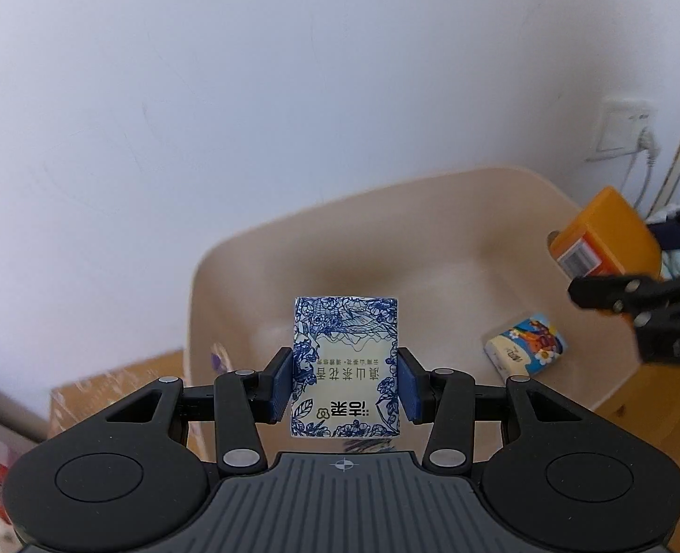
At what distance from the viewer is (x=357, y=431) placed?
12.4 cm

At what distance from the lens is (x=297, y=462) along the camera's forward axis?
6.1cm

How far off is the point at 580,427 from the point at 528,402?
0.67 inches

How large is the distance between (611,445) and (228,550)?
3.04 inches

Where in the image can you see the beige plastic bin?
(234, 251)

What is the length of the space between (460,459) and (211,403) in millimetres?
68

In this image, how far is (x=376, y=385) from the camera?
5.08 inches

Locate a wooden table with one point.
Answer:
(650, 401)

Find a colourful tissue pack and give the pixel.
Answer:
(526, 344)

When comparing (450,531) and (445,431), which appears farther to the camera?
(445,431)

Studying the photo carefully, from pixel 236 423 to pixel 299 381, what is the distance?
0.058 metres

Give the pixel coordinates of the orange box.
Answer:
(603, 233)

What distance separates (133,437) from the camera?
61 mm

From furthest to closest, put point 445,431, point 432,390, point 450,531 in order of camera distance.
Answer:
1. point 432,390
2. point 445,431
3. point 450,531

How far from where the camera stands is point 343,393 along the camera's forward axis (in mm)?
128

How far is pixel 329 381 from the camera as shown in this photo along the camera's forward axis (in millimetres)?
130

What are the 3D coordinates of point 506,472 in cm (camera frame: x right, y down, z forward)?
(3.1, 3.7, 5.3)

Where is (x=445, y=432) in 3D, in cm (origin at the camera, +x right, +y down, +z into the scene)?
(2.3, 3.5, 6.9)

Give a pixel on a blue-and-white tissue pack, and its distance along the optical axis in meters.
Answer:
(344, 364), 0.132 meters

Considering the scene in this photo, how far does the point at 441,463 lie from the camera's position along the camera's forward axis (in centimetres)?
5.9

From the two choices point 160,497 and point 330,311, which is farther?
point 330,311

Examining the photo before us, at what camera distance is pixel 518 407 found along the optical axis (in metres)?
0.074
